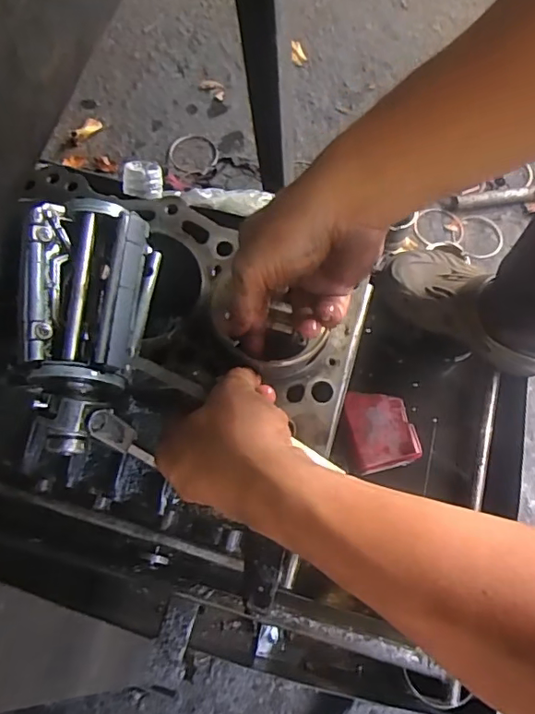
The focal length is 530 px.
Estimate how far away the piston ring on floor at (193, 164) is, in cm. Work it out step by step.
Opposite edges: (166, 155), (219, 155)
Physical size across the view ≈ 10.8 cm
Size in pixels = 219 - 166 = 53 px
Depth = focal length · physical size / size in pixels = 530 · 10.8 / 53 = 108.0 cm
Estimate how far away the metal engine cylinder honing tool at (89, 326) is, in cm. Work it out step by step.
Opposite edges: (94, 198), (81, 454)
Physical size across the view ≈ 17.2 cm
Size in pixels = √((94 - 81)² + (454 - 198)²) = 256 px
Depth = focal length · physical size / size in pixels = 530 · 17.2 / 256 = 35.6 cm
